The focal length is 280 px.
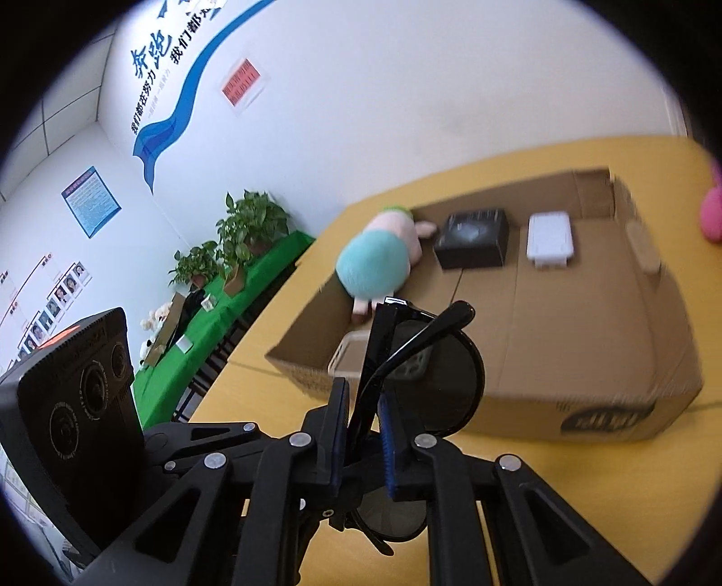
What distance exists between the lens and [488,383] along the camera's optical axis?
0.823ft

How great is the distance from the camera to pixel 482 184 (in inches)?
23.55

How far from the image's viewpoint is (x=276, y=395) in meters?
0.441

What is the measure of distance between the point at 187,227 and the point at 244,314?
1304 millimetres

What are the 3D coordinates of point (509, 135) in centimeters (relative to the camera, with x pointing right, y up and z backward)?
(44.7, 53.9, -62.7)

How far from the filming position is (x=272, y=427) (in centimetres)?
38.9

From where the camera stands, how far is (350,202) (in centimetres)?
110.6

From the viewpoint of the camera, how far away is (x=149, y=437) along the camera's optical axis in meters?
0.109

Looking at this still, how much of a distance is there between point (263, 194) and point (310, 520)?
1.429 m

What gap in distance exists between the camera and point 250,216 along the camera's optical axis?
1.170m

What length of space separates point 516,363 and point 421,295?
19.1cm

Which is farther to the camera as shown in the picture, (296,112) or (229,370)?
(296,112)

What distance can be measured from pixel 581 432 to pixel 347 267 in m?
0.346

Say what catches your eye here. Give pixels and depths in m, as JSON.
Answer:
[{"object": "sunglasses", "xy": [447, 383], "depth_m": 0.117}, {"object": "cardboard box", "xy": [587, 406], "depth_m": 0.116}]

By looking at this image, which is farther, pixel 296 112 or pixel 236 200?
pixel 236 200

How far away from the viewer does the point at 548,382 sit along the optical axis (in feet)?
0.694

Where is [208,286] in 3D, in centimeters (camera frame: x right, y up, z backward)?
(-114.6, 18.6, -182.1)

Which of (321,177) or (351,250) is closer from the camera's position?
(351,250)
